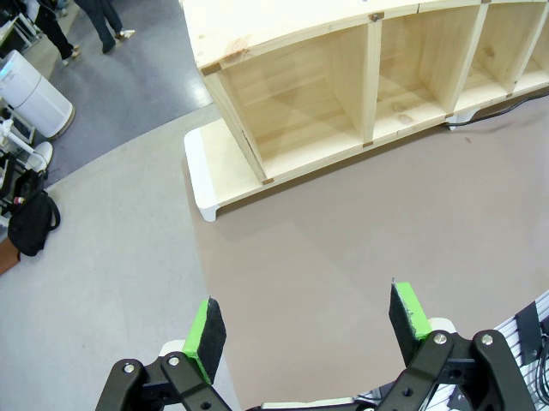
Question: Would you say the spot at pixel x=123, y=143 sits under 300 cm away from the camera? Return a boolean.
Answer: True

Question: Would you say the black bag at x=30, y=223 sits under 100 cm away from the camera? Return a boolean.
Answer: False

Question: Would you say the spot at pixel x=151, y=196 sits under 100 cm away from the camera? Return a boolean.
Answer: False

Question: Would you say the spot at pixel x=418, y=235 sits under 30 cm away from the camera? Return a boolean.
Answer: False

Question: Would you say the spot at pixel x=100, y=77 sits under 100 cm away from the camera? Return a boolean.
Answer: False

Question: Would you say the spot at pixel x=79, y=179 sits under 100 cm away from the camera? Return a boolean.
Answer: False

